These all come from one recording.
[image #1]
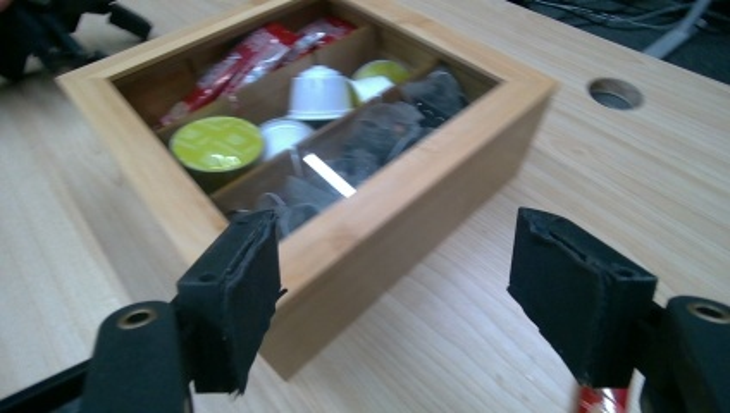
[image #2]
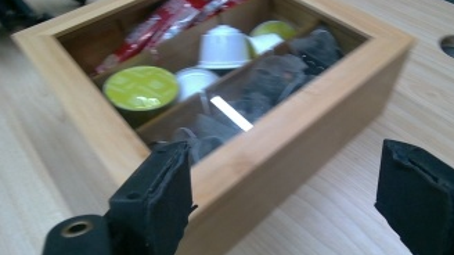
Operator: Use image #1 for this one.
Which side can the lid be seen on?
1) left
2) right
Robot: 1
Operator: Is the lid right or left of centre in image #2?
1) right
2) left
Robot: 2
